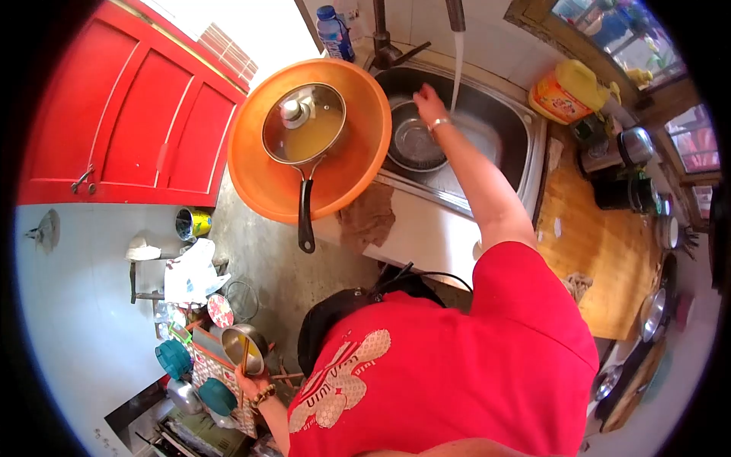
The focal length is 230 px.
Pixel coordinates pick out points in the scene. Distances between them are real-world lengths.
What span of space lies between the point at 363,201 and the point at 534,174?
452 millimetres

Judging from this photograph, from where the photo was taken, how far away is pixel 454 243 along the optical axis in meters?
0.515

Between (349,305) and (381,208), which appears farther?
(381,208)

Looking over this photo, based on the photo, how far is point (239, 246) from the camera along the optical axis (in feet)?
4.389

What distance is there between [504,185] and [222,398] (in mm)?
1508

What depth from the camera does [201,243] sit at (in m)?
1.099

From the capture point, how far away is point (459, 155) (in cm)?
37.2

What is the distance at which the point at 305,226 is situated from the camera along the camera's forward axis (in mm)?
402

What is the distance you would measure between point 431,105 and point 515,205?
10.29 inches

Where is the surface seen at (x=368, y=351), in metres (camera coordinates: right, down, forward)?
(-0.004, 0.130, 0.242)

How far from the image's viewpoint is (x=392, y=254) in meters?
0.535

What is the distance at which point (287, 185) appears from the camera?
51.6 centimetres

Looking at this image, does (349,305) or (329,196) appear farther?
(329,196)

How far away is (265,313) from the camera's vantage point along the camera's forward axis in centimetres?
135.9

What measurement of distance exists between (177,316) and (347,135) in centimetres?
157.9

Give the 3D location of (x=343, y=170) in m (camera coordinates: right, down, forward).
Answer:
(-0.068, -0.150, 0.519)

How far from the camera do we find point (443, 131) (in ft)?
1.269

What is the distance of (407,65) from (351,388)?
28.37 inches

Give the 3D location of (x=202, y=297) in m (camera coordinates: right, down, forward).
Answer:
(-1.032, 0.368, 1.104)

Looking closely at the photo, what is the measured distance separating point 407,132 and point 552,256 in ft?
1.806
